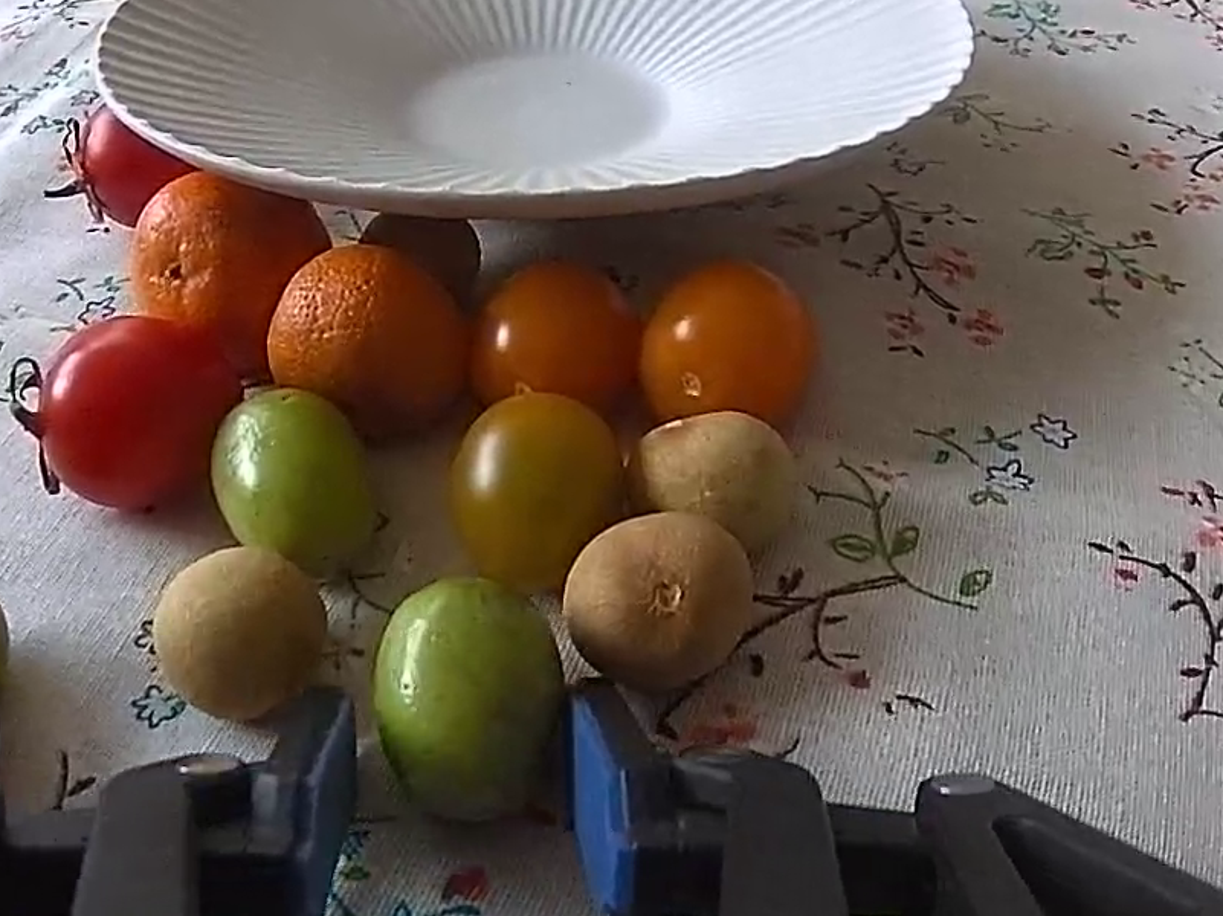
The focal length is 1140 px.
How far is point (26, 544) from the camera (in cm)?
20.8
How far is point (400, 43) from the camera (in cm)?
30.2
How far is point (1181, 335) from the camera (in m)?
0.21
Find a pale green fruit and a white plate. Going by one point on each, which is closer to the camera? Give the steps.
Pale green fruit: at (467, 693), depth ≈ 14.8 cm
White plate: at (536, 57), depth ≈ 30.2 cm
Depths: 14.8 < 30.2
Closer: pale green fruit
